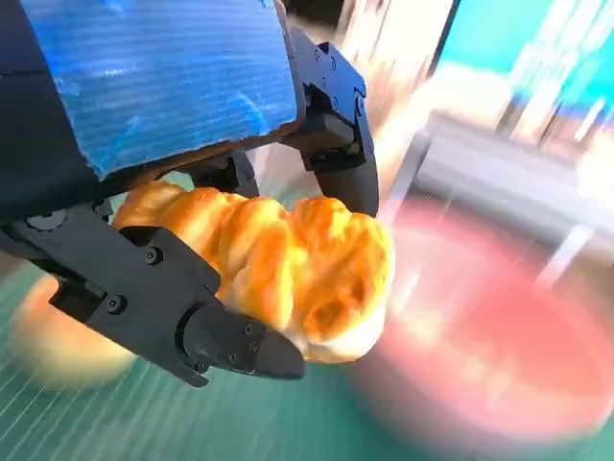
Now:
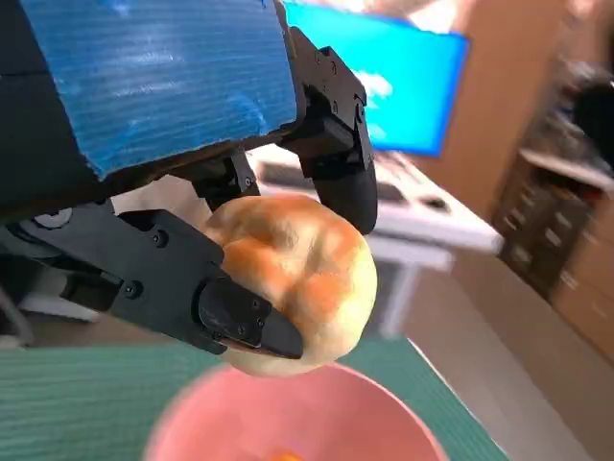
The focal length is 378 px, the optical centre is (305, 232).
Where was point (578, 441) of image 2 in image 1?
out of view
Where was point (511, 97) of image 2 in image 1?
out of view
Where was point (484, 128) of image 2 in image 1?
out of view
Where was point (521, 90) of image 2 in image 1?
out of view
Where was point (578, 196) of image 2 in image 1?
out of view
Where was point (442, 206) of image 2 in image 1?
out of view
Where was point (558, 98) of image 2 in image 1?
out of view
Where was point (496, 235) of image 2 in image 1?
out of view
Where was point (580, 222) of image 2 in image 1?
out of view
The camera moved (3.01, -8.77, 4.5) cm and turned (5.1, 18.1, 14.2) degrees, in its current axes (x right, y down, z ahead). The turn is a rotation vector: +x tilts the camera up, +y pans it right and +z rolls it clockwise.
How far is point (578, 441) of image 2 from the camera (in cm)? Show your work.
Match in image 1: out of view, so can't triangulate
Depth ≈ 138.6 cm
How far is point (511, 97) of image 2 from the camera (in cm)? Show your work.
Match in image 1: out of view, so can't triangulate
Depth ≈ 295.2 cm
